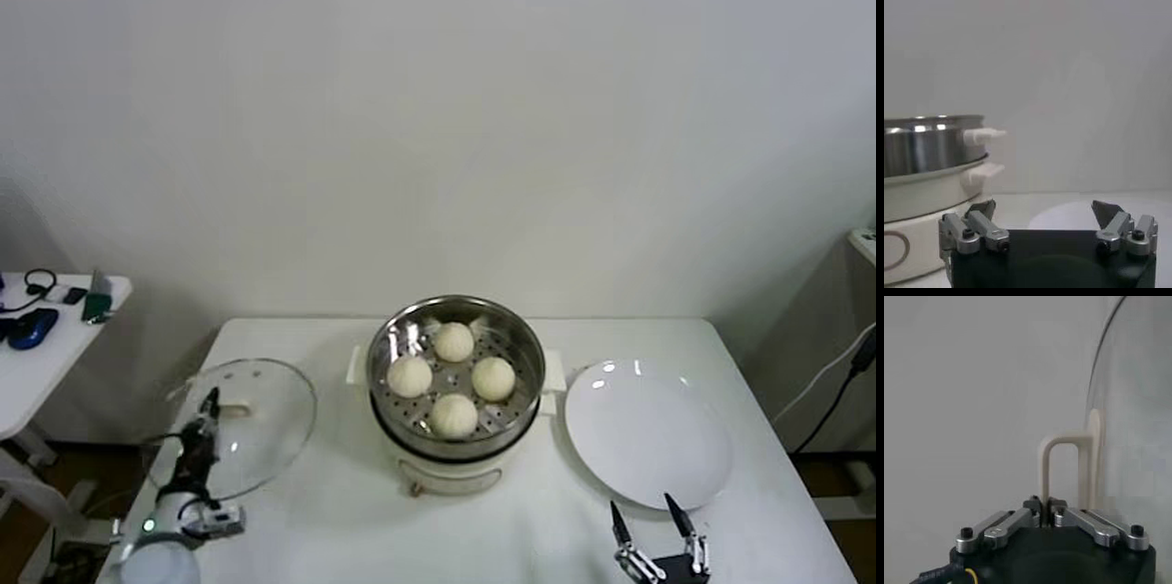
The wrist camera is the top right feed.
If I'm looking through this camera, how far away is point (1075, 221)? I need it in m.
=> 0.485 m.
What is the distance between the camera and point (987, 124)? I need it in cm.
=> I'd say 74.2 cm.
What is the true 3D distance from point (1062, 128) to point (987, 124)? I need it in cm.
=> approx 21.5 cm
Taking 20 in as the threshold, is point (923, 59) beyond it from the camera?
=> yes
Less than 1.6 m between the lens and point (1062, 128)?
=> yes
